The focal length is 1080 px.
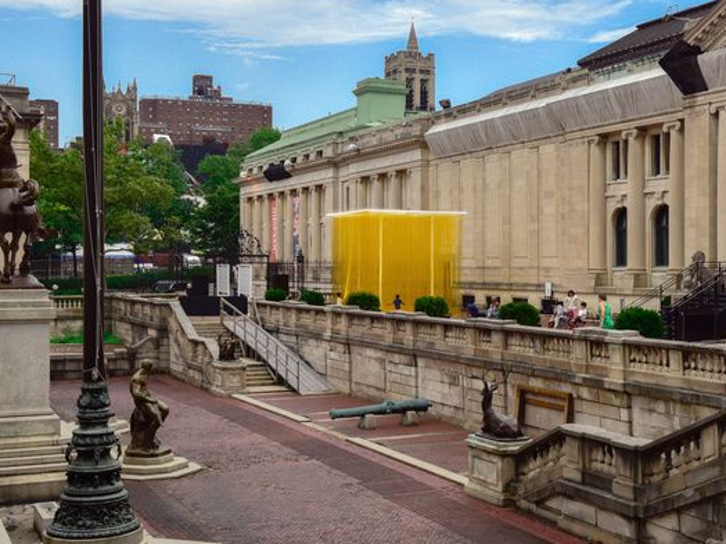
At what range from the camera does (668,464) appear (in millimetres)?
15650

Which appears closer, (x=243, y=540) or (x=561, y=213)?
(x=243, y=540)

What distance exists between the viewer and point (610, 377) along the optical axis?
24024mm

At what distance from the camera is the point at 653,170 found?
48.0 metres

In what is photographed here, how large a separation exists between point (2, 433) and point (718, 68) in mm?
29948

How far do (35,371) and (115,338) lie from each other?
34.9m

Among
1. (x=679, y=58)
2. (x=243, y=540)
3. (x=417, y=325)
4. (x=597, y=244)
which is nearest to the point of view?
(x=243, y=540)

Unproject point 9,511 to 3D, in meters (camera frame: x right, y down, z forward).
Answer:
(-6.53, 4.44, 20.41)

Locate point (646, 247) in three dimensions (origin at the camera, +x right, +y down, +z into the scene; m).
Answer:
(12.87, -1.13, 48.17)

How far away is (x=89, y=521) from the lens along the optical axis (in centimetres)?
1417

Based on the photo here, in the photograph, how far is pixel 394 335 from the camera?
35362 mm

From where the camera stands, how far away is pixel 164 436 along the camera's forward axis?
29.4m

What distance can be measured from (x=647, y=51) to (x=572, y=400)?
3078cm

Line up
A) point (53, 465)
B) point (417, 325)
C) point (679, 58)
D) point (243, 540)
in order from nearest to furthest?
point (243, 540), point (53, 465), point (417, 325), point (679, 58)

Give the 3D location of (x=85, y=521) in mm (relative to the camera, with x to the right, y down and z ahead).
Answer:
(-3575, 3219, 14169)

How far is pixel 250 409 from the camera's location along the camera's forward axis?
35029 mm

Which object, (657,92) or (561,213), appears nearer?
(657,92)

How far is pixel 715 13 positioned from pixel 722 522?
97.3 feet

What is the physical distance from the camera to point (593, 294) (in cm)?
5028

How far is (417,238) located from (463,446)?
1187 inches

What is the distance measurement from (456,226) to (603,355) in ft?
116

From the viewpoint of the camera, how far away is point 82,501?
14162mm

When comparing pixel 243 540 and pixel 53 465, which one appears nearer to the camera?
pixel 243 540
